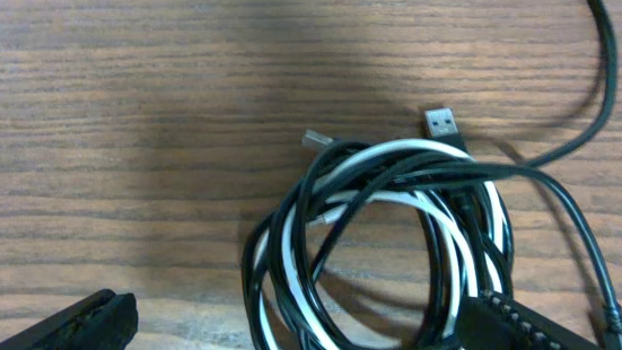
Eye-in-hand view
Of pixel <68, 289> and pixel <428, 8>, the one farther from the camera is pixel <428, 8>.
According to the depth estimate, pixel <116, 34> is 0.16 meters from the camera.
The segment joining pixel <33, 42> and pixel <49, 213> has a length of 0.08 meters.
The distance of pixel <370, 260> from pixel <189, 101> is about 0.11 meters.
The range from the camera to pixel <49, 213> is 0.15 meters.
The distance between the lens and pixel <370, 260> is 0.16 meters.
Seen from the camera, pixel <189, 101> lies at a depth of 0.16 meters.
